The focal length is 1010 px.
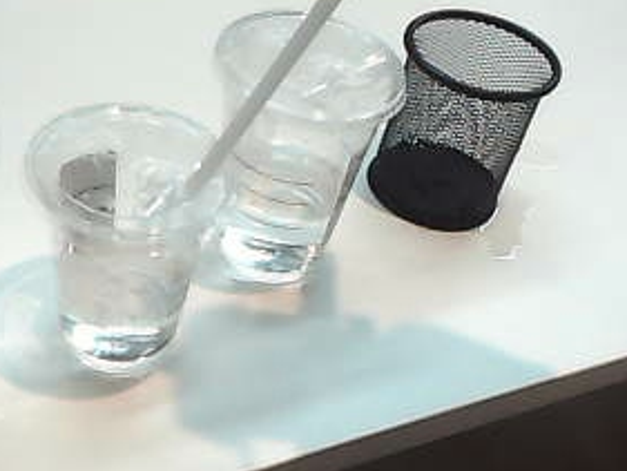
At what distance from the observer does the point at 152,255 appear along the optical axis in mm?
431

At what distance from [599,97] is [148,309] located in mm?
461

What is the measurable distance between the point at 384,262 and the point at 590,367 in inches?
5.06

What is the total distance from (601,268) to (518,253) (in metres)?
0.052

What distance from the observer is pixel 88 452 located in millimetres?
459

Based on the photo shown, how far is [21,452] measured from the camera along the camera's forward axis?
0.451 meters

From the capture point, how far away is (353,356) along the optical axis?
21.33 inches

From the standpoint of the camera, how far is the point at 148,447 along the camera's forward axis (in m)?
0.468

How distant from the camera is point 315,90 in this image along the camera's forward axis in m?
0.499

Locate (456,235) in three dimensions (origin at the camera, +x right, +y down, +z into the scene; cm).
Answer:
(8.7, 0.1, 63.8)

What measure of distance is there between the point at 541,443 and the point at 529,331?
0.980 m

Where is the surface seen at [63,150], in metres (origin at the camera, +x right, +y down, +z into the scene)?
(-0.111, -0.038, 0.449)

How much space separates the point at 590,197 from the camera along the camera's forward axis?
69.6 centimetres

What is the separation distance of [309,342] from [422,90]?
16.2cm

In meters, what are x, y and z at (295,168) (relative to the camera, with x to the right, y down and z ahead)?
(-0.009, -0.033, 0.510)

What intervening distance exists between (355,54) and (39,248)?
200 mm

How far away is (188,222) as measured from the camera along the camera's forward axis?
43.8 centimetres

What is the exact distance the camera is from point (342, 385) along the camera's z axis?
525mm
